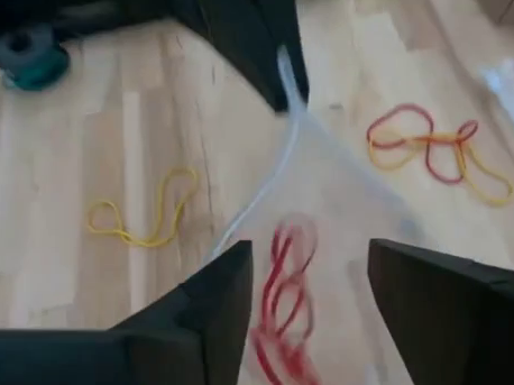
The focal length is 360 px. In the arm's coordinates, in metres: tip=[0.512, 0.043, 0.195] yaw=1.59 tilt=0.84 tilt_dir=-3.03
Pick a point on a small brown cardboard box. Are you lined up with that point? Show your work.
Small brown cardboard box: at (513, 3)
Where the gripper would land if lowered straight down: (315, 328)
Error right in the picture ≈ 0.219 m
Error up in the picture ≈ 0.308 m
Picture right, in the arm's axes = (cos(yaw), sin(yaw)) = (cos(1.59), sin(1.59)) = (-0.019, 1.000)
Picture up, in the arm's axes = (-sin(yaw), cos(yaw)) = (-1.000, -0.019)
Move = error right * picture right + error up * picture up = 0.219 * (-0.019, 1.000) + 0.308 * (-1.000, -0.019) = (-0.312, 0.213) m
New position = tip + move = (0.512, 0.043) + (-0.312, 0.213) = (0.200, 0.256) m
Distance to move = sqrt((-0.312)^2 + 0.213^2) = 0.378 m
Lined up (within 0.02 m)? 0.378 >= 0.02, so no
